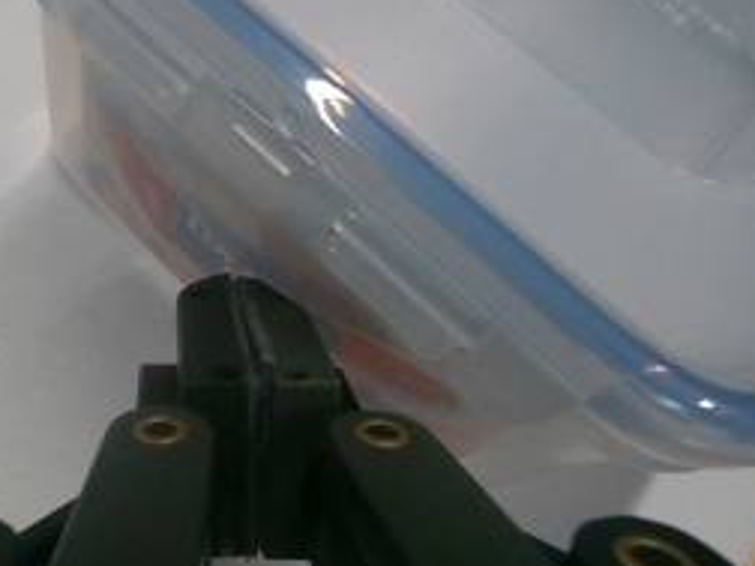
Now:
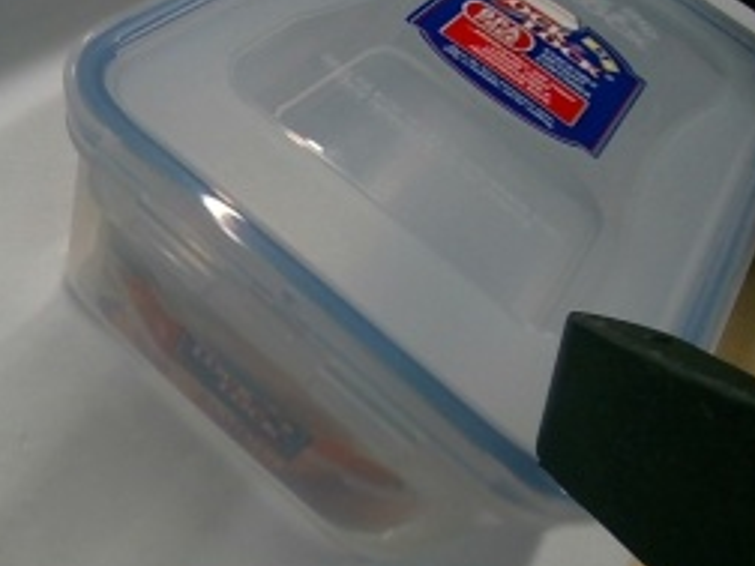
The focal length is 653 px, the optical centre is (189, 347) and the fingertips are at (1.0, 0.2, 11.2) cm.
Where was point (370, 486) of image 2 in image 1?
[413, 404]
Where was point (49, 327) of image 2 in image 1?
[29, 205]
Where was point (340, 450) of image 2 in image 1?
[371, 352]
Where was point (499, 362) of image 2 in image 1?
[623, 220]
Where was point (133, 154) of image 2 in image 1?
out of view
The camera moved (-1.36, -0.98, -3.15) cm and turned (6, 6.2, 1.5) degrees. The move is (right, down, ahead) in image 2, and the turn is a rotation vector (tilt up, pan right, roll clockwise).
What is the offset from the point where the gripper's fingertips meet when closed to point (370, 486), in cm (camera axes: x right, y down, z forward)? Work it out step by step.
Match in image 1: (413, 404)
Lens distortion: small
Without the rotation = (413, 404) rotated by (-6, -6.2, -1.5) degrees = (341, 466)
Shift in x = 341 - 370 = -29 px
Pixels from centre = 341 - 189 = 152 px
Depth = (focal length * move right - pixels from centre * move ahead) / shift = (653 * (-1.36) - 152 * (-3.15)) / (-29) = (-888.08 - (-478.8)) / (-29) = -409.28 / (-29) = 14.1 cm
Right of the camera = (x - centre x) * depth / focal length = (370 - 189) * 14.1 / 653 = 3.9 cm
Down from the camera = (y - centre y) * depth / focal length = (486 - 347) * 14.1 / 653 = 3.0 cm
Offset = (right, down, depth) - fingertips = (3.9, 3.0, 14.1) - (1.0, 0.2, 11.2) = (2.9, 2.8, 2.9) cm
Between the fingers? no
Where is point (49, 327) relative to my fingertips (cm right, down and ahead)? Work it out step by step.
Match in image 1: (29, 205)
Lens distortion: small
Without the rotation = (29, 205) rotated by (-6, -6.2, -1.5) degrees = (-48, 277)
Shift in x = -48 - 49 = -97 px
Pixels from centre = -48 - 189 = -237 px
Depth = (focal length * move right - pixels from centre * move ahead) / shift = (653 * (-1.36) - (-237) * (-3.15)) / (-97) = (-888.08 - 746.55) / (-97) = -1634.63 / (-97) = 16.9 cm
Right of the camera = (x - centre x) * depth / focal length = (49 - 189) * 16.9 / 653 = -3.6 cm
Down from the camera = (y - centre y) * depth / focal length = (327 - 347) * 16.9 / 653 = -0.5 cm
Offset = (right, down, depth) - fingertips = (-3.6, -0.5, 16.9) - (1.0, 0.2, 11.2) = (-4.6, -0.7, 5.7) cm
Between the fingers? no
